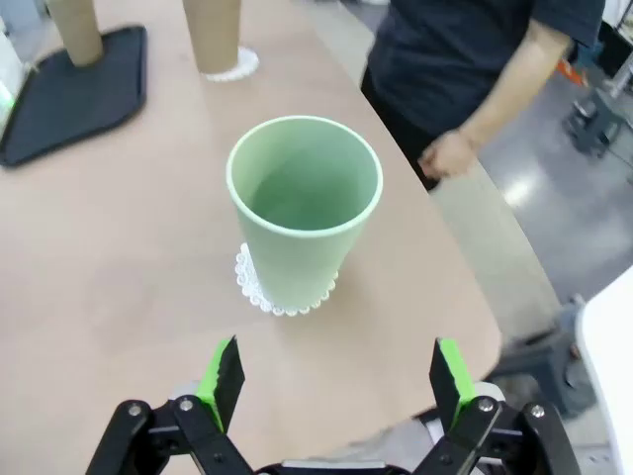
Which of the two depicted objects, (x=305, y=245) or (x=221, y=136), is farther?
(x=221, y=136)

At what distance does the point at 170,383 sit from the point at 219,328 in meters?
0.069

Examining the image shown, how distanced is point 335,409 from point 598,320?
0.392m

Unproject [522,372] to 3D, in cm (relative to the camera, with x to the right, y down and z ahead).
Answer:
(63.1, 38.6, 91.4)

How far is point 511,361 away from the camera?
962 millimetres

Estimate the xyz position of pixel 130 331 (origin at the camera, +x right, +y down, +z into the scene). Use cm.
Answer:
(-17.8, 8.0, 29.7)

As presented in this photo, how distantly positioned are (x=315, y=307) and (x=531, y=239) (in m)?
1.584

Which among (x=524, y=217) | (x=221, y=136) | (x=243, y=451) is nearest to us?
(x=243, y=451)

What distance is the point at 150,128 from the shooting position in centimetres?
41.6

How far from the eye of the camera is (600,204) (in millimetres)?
1723

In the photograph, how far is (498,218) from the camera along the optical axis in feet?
5.017

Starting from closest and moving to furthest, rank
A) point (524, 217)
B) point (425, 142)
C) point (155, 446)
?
point (155, 446) < point (425, 142) < point (524, 217)

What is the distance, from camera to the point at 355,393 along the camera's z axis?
298 mm

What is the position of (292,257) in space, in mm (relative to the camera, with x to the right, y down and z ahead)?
(-14, 6, 200)

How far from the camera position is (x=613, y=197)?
1.776 m

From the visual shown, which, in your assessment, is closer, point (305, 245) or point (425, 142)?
point (305, 245)

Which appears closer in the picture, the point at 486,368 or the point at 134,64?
the point at 486,368

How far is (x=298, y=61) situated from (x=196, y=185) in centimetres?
28.0

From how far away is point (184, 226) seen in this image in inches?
13.91

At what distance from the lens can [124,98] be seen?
1.441 ft

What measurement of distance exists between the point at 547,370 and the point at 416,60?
0.884 metres

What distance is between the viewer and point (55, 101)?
43.5 cm

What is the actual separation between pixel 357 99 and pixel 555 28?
33.4 centimetres
